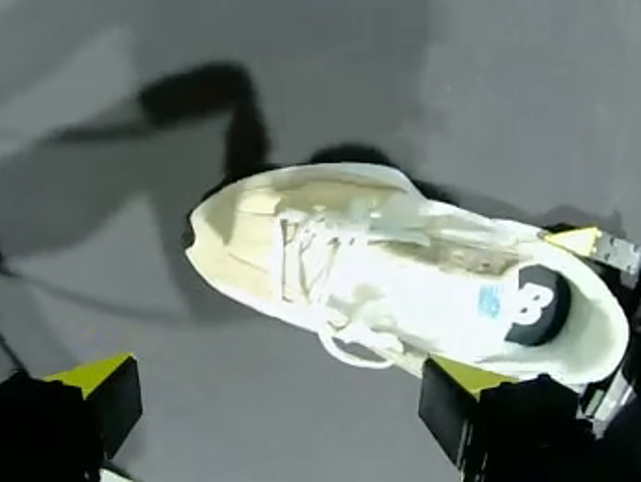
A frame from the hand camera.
Q1. Now find how far the spot at <597, 76> is from the sneaker located at <404, 277>.
[A] 24 centimetres
[B] 36 centimetres
A1. [A]

Q2. Farther one, the sneaker located at <404, 277> or the spot at <378, 464>?
[A] the spot at <378, 464>
[B] the sneaker located at <404, 277>
A2. [A]

Q3. camera to the spot at <119, 243> distance pls
[A] 64 centimetres
[B] 30 centimetres
A3. [B]

Q4. What's the z-distance of the spot at <202, 197> from the camera?
[A] 55 centimetres
[B] 15 centimetres
[C] 29 centimetres
[D] 107 centimetres
A4. [C]

Q5. Give me the depth of the spot at <336, 308>.
[A] 20 centimetres
[B] 32 centimetres
A5. [A]

Q6. In this picture, how far from the camera is the spot at <597, 76>?
[A] 80 centimetres
[B] 24 centimetres
[C] 146 centimetres
[D] 44 centimetres
A6. [B]

